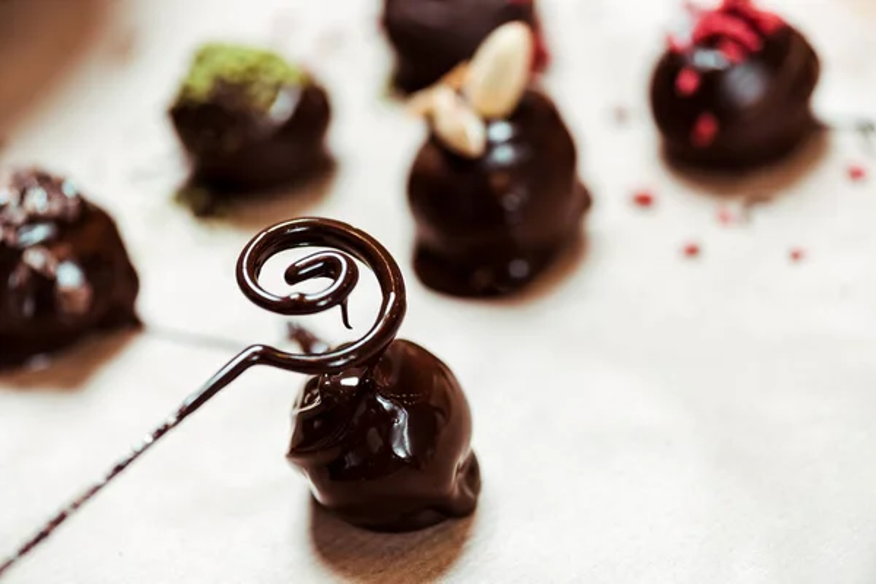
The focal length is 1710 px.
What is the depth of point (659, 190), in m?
0.32
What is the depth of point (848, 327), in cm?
28.4
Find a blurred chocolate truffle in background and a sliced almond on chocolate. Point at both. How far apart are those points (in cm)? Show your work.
Blurred chocolate truffle in background: pixel (492, 175), depth ≈ 28.9 cm
Sliced almond on chocolate: pixel (501, 70), depth ≈ 28.9 cm
Difference in the image plane ≈ 1.8 cm
Depth difference = 28.9 - 28.9 = 0.0 cm
Total distance = √(difference in the image plane² + depth difference²) = √(1.8² + 0.0²) = 1.8 cm
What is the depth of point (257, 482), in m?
0.27
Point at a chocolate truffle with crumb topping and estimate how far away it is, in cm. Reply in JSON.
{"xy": [250, 118], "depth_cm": 31.8}
